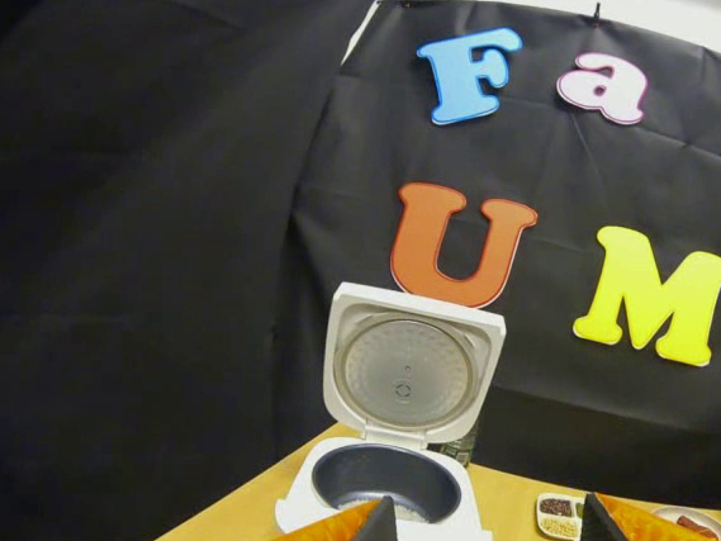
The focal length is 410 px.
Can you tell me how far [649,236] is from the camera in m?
0.683

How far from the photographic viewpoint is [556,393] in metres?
0.726

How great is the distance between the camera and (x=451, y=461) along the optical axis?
49.1 centimetres

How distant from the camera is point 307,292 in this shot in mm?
948

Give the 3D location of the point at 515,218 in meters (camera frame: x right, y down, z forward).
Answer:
(0.319, -0.132, 0.807)

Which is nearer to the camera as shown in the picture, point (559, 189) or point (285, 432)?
point (559, 189)

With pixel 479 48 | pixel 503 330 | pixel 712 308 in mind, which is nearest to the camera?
pixel 503 330

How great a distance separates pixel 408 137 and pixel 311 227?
0.327m

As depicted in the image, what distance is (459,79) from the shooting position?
0.892m

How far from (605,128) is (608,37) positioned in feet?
1.103

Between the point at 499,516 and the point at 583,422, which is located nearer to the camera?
the point at 499,516

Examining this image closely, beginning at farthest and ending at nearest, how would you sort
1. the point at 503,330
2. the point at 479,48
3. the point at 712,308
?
the point at 479,48, the point at 712,308, the point at 503,330

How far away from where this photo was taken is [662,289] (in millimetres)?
660

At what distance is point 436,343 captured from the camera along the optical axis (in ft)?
1.594

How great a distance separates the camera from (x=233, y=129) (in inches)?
30.55

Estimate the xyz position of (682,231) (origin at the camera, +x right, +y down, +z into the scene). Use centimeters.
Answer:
(65.3, -12.3, 64.9)

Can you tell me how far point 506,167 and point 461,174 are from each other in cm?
10.0

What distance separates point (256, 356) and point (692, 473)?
1.065 m

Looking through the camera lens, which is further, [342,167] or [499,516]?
[342,167]

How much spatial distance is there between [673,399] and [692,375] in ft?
0.247

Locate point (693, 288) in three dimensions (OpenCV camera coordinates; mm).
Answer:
(674, 18, 625)

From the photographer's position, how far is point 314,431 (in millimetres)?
920

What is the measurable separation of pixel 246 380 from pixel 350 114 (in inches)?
29.08
